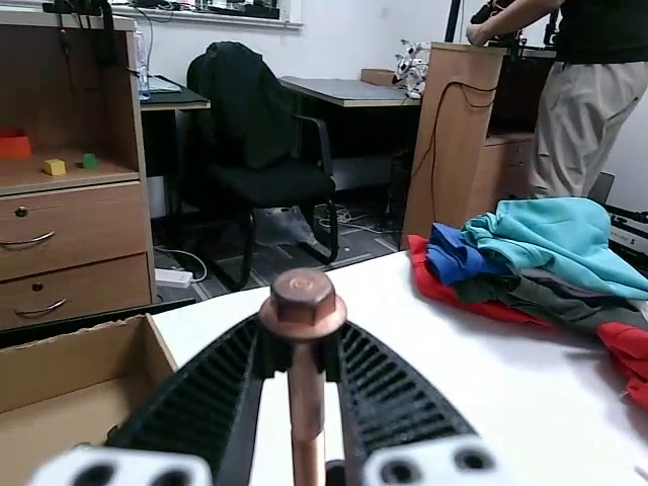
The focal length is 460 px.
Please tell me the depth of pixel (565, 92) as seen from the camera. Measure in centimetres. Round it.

145 cm, roughly.

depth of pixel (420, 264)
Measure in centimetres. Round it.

The depth is 53 cm.

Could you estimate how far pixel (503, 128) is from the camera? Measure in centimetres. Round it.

It's roughly 205 cm from the lens.

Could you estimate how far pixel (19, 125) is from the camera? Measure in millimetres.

The camera is 1166 mm from pixel (19, 125).

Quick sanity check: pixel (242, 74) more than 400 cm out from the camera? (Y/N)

N

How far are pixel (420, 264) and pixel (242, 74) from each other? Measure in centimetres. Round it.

I'd say 151 cm.

